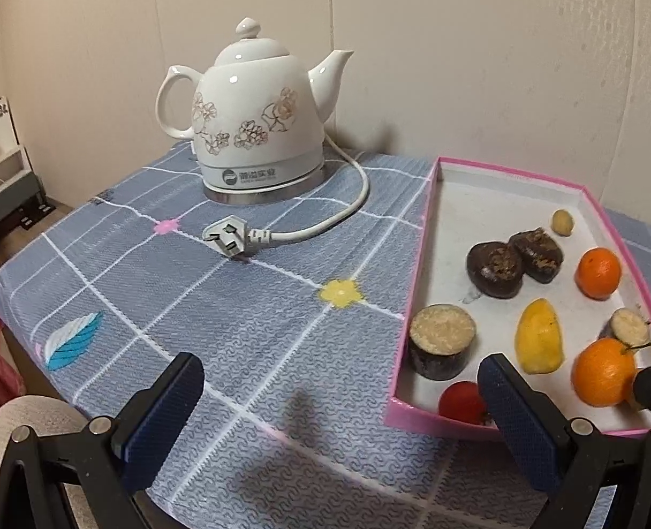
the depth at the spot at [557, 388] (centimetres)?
14.0cm.
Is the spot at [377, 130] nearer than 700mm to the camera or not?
Yes.
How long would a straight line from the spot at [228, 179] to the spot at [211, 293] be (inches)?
5.6in.
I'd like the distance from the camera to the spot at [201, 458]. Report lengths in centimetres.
12.9cm.
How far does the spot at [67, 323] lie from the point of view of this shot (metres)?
0.189m.
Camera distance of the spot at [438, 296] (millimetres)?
202mm.
